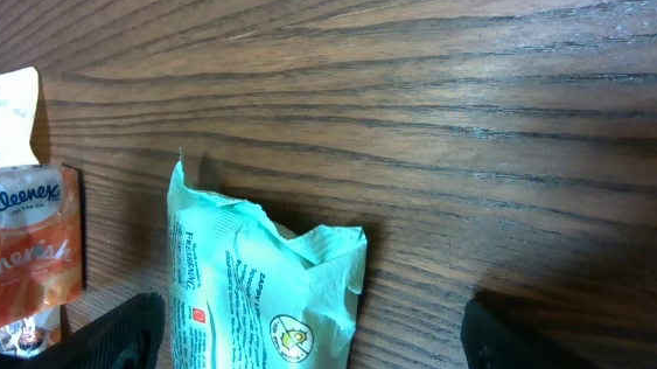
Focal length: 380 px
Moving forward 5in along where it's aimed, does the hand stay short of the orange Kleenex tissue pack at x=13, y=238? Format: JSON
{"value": false}
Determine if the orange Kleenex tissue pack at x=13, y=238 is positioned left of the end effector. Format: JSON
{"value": true}
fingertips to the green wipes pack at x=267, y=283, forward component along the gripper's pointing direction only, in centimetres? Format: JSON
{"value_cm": 1.3}
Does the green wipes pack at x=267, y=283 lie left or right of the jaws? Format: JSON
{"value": "left"}
